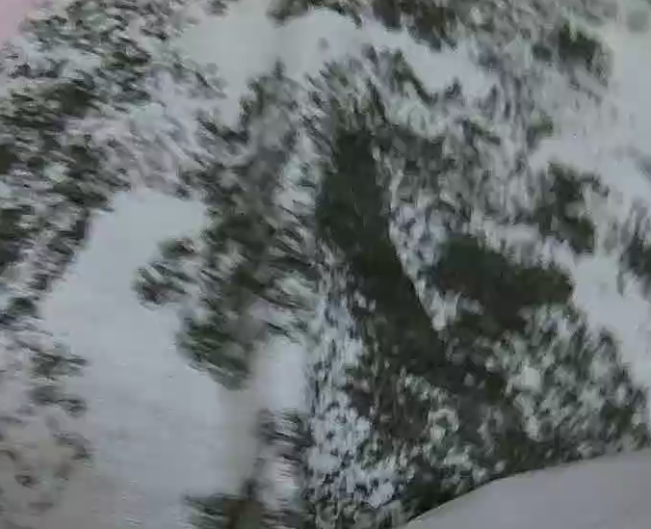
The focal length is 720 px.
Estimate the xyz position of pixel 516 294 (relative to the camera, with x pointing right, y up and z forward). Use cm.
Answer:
(5.1, -0.7, 18.6)

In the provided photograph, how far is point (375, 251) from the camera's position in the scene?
7.30 inches

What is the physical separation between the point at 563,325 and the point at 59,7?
20.6cm

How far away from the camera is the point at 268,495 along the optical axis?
135mm

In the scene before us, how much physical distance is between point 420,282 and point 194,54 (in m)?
0.113

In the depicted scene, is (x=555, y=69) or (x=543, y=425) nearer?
(x=543, y=425)

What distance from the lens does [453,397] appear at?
0.525 feet

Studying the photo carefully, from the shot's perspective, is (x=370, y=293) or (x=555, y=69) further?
(x=555, y=69)

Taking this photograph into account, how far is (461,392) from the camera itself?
0.529 feet

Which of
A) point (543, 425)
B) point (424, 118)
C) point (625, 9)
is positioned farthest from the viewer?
point (625, 9)

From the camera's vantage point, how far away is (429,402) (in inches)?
6.22

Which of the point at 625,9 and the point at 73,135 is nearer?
the point at 73,135

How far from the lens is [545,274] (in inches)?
7.63

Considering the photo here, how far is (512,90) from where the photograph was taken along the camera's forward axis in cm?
25.3

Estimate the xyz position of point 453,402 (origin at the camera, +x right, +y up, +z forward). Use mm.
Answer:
(29, -31, 159)

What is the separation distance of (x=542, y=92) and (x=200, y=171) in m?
0.137

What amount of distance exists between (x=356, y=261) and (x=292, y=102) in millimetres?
66

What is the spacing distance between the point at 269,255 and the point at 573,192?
10.5 centimetres

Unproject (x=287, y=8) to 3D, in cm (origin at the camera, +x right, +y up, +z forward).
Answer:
(-1.5, 9.8, 26.0)

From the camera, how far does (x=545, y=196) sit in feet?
0.710

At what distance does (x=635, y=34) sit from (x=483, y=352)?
9.07 inches

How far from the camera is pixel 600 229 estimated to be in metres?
0.212

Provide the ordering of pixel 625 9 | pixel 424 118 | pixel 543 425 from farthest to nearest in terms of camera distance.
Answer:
pixel 625 9 → pixel 424 118 → pixel 543 425
